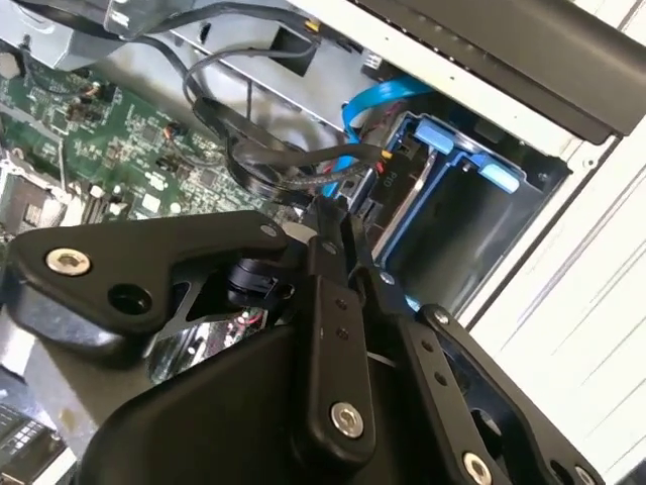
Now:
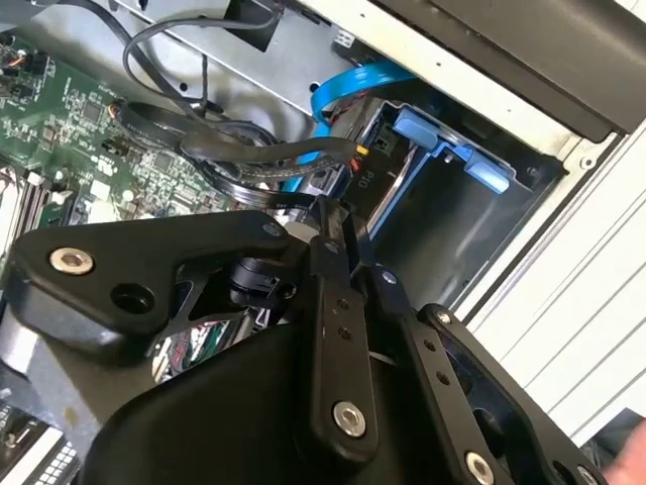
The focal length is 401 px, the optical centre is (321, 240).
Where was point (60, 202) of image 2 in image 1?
[116, 213]
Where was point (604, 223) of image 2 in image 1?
[630, 242]
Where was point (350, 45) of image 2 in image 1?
[377, 67]
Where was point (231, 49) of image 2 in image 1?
[275, 75]
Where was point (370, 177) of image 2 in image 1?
[394, 180]
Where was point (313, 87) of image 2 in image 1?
[344, 105]
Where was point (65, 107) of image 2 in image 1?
[127, 130]
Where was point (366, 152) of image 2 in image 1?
[390, 156]
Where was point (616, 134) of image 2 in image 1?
[614, 137]
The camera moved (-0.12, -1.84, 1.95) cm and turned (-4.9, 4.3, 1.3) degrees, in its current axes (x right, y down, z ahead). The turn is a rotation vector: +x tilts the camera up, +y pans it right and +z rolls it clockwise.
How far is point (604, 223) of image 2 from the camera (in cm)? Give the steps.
In image 1: (630, 242)
Lens distortion: small
With the camera's turn undone = (630, 242) rotated by (4.9, -4.3, -1.3) degrees = (585, 202)
Shift in y = 202 - 223 = -21 px
Pixels from centre = 202 - 240 = -38 px
Depth = (focal length × move down - pixels from centre × move ahead) / shift = (401 × (-1.84) - (-38) × 1.95) / (-21) = (-737.84 - (-74.1)) / (-21) = -663.74 / (-21) = 31.6 cm
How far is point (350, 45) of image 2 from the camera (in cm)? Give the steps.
In image 1: (377, 67)
Lens distortion: small
With the camera's turn undone = (377, 67) rotated by (4.9, -4.3, -1.3) degrees = (344, 25)
Shift in y = 25 - 45 = -20 px
Pixels from centre = 25 - 240 = -215 px
Depth = (focal length × move down - pixels from centre × move ahead) / shift = (401 × (-1.84) - (-215) × 1.95) / (-20) = (-737.84 - (-419.25)) / (-20) = -318.59 / (-20) = 15.9 cm
